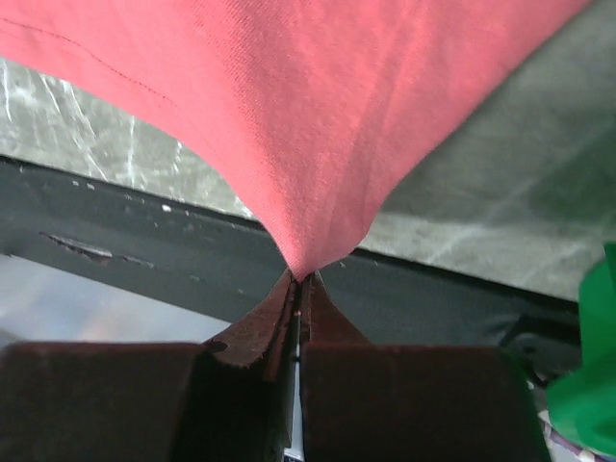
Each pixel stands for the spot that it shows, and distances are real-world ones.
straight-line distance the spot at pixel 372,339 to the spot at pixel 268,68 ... 18.2 cm
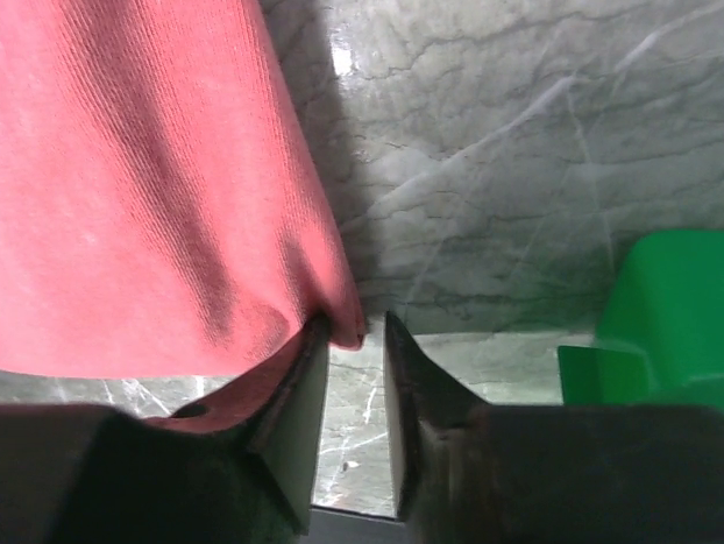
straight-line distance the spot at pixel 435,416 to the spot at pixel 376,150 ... 6.3 cm
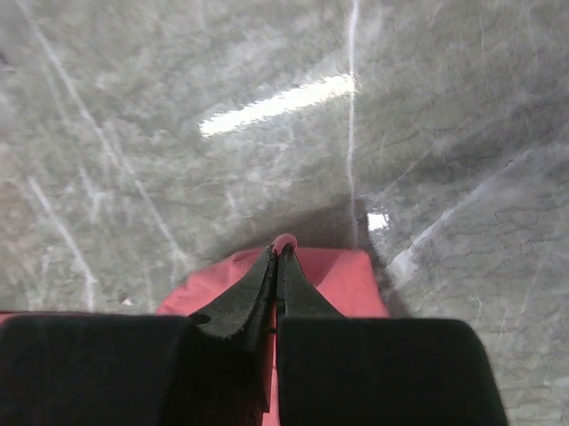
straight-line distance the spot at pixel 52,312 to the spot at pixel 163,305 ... 17.4 cm
